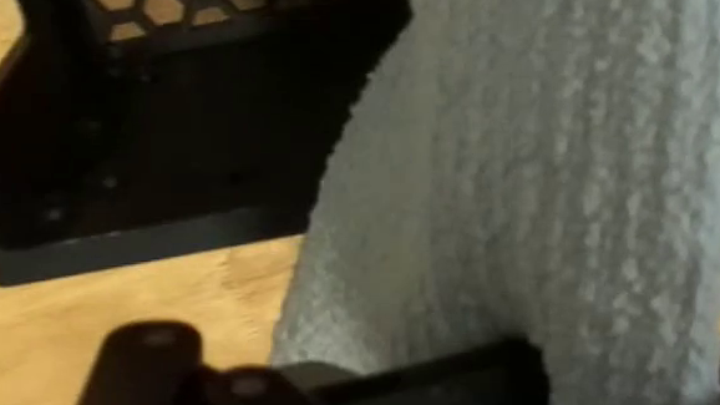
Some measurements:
The distance of the towel @ (599, 47) from the basket @ (151, 241) is about 14 centimeters.
The distance of the surface at (497, 135) from the surface at (579, 132) is about 1 centimeter.
Between the basket @ (151, 241) and the surface at (143, 353), the greater distance from the camera belongs to the basket @ (151, 241).
The distance from the surface at (143, 353) to the surface at (254, 104) is 16 centimeters.
The z-distance from the camera to the towel @ (599, 47) is 12 centimeters.
The surface at (379, 342) is at a depth of 13 centimeters.
